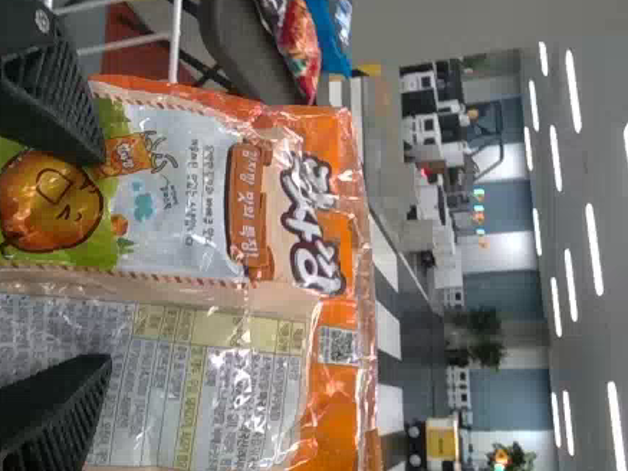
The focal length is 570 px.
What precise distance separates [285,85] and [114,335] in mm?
1200

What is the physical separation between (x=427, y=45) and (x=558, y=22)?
0.463 meters

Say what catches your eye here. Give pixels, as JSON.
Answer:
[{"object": "orange snack bag", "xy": [186, 196]}]

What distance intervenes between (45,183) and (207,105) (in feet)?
0.172

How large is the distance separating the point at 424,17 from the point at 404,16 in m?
0.073

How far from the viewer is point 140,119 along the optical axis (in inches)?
6.51

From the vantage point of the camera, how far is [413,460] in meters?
6.500

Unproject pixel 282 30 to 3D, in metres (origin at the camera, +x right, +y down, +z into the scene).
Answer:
(-0.066, -0.425, 1.194)

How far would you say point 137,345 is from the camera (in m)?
0.155

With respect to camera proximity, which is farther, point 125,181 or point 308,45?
point 308,45

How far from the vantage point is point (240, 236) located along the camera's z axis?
16.7 centimetres

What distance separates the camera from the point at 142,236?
158 mm

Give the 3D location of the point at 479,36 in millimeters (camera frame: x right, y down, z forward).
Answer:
(612, -739, 2132)

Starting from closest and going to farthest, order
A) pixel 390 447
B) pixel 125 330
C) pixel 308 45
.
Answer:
pixel 125 330, pixel 308 45, pixel 390 447

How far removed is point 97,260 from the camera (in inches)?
6.10

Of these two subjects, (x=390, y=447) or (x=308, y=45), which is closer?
(x=308, y=45)

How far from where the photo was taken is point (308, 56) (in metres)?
1.293

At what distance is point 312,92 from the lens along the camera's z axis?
1376 mm
